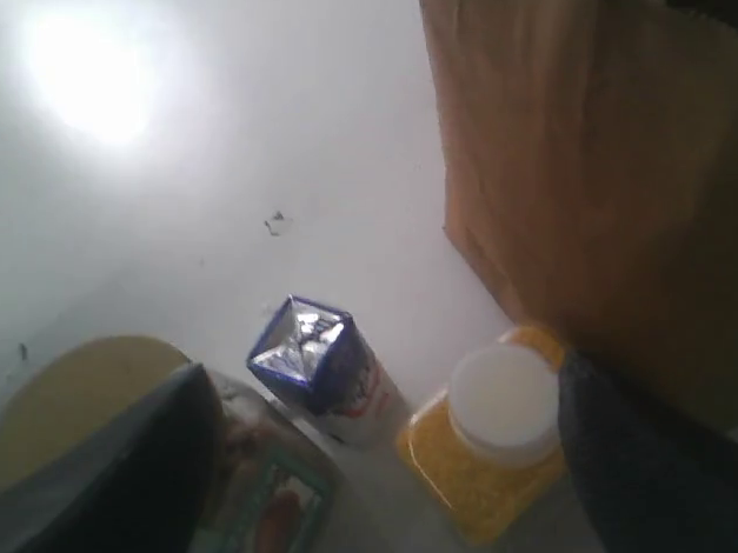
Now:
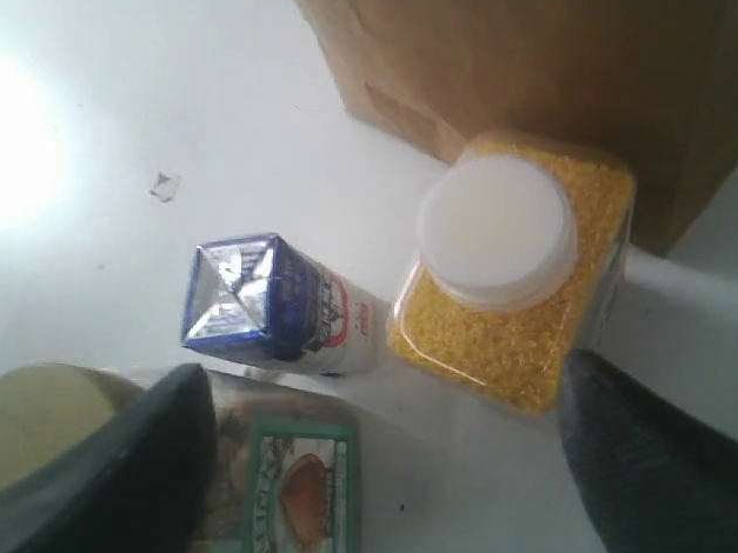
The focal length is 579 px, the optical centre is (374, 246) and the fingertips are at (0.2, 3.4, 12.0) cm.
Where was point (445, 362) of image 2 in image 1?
[430, 477]
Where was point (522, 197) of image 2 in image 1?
[533, 388]
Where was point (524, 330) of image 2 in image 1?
[495, 481]
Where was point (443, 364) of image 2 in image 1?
[428, 477]
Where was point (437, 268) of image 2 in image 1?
[452, 407]
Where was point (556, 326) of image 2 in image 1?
[520, 490]
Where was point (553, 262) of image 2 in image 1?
[536, 446]
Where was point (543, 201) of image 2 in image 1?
[545, 403]
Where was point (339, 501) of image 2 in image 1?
[295, 542]
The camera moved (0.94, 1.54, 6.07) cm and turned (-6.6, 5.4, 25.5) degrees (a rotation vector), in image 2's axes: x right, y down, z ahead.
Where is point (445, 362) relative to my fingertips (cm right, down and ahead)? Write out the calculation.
In image 1: (430, 477)
Lens distortion: small
Without the rotation = (430, 477) rotated by (6.6, -5.4, -25.5) degrees = (451, 370)
Shift in y = 370 - 362 = 8 px, too small to triangulate
Estimated depth ~ 17.4 cm
Right of the camera = (x - centre x) * depth / focal length = (445 - 374) * 17.4 / 579 = 2.1 cm
Down from the camera = (y - centre y) * depth / focal length = (362 - 246) * 17.4 / 579 = 3.5 cm
From the fingertips = (right, down, depth) - fingertips = (2.1, 3.5, 17.4) - (0.2, 3.4, 12.0) = (1.9, 0.1, 5.4) cm
If I closed now, would that point be between the fingertips? no
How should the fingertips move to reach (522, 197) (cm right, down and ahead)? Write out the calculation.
In image 1: (533, 388)
Lens distortion: small
Without the rotation = (533, 388) rotated by (6.6, -5.4, -25.5) degrees = (505, 252)
Shift in y = 252 - 197 = 55 px
Pixels from centre = 252 - 246 = 6 px
Depth = (focal length * move down - pixels from centre * move ahead) / shift = (579 * 1.54 - 6 * 6.07) / 55 = (891.66 - 36.42) / 55 = 855.24 / 55 = 15.5 cm
Right of the camera = (x - centre x) * depth / focal length = (522 - 374) * 15.5 / 579 = 4.0 cm
Down from the camera = (y - centre y) * depth / focal length = (197 - 246) * 15.5 / 579 = -1.3 cm
From the fingertips = (right, down, depth) - fingertips = (4.0, -1.3, 15.5) - (0.2, 3.4, 12.0) = (3.8, -4.7, 3.5) cm
If I closed now, would that point be between the fingertips? no
